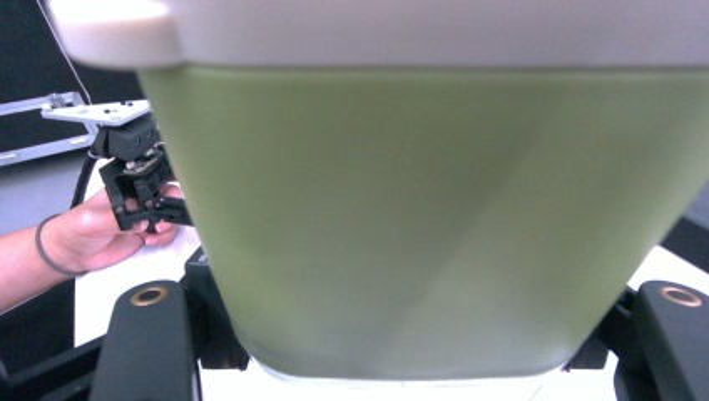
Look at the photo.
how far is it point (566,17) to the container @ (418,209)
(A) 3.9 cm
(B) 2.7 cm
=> (B) 2.7 cm
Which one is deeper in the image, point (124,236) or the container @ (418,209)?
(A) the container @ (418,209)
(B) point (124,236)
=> (B) point (124,236)
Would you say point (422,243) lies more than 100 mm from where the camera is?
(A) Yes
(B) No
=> (B) No
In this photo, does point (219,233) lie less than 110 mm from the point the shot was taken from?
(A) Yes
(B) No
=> (A) Yes
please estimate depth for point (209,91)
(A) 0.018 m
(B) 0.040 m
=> (B) 0.040 m
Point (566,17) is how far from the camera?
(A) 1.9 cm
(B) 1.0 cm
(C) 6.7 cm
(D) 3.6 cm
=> (D) 3.6 cm
